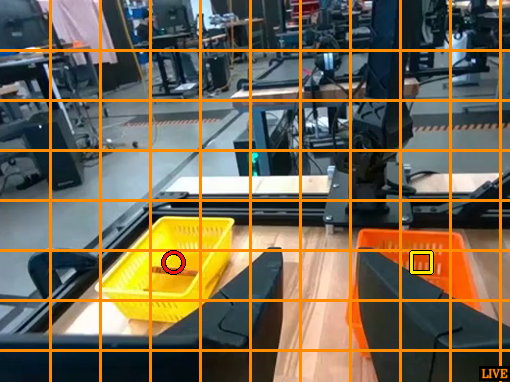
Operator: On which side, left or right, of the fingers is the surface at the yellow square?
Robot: right
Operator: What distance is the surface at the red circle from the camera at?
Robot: 19.9 in
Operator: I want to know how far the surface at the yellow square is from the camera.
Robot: 16.7 in
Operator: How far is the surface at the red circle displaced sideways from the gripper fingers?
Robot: left by 7.0 in
